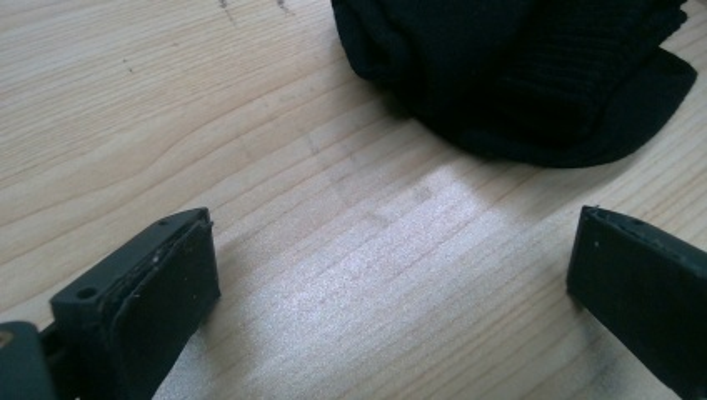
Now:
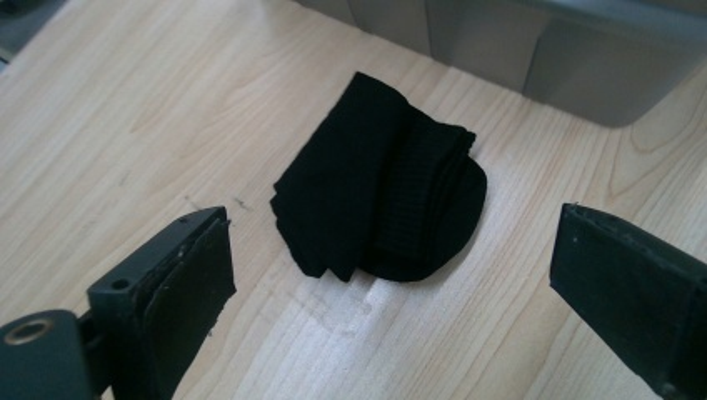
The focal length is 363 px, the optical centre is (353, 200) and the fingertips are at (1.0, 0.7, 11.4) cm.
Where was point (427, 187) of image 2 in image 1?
[623, 23]
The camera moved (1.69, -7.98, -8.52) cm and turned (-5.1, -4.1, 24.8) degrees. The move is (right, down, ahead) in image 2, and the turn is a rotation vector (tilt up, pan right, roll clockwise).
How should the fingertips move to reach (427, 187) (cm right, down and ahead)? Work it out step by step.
Match in image 1: (623, 23)
Lens distortion: small
Without the rotation = (623, 23) rotated by (5.1, 4.1, -24.8) degrees = (563, -146)
Disparity in y = -146 - 187 = -333 px
Pixels from centre = -146 - 200 = -346 px
Depth = (focal length · move down - pixels from centre · move ahead) / disparity = (363 · (-7.98) - (-346) · (-8.52)) / (-333) = (-2896.74 - 2947.92) / (-333) = -5844.66 / (-333) = 17.6 cm
Right of the camera = (x - centre x) · depth / focal length = (427 - 353) · 17.6 / 363 = 3.6 cm
Down from the camera = (y - centre y) · depth / focal length = (187 - 200) · 17.6 / 363 = -0.6 cm
Offset = (right, down, depth) - fingertips = (3.6, -0.6, 17.6) - (1.0, 0.7, 11.4) = (2.6, -1.3, 6.2) cm
Between the fingers? no
